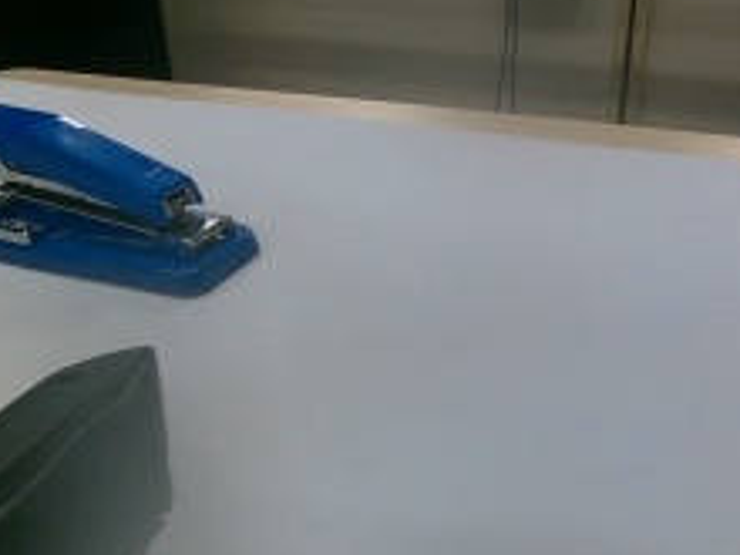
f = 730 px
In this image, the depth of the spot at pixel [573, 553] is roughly 17.5 centimeters.
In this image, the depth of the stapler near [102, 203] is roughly 32.2 centimeters.
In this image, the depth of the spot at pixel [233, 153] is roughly 43.9 centimeters.
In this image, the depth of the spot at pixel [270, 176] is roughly 40.6 centimeters.
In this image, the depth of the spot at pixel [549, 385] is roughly 23.2 centimeters.
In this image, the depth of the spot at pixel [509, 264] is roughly 30.4 centimeters.
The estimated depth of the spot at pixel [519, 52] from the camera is 150.9 centimeters.
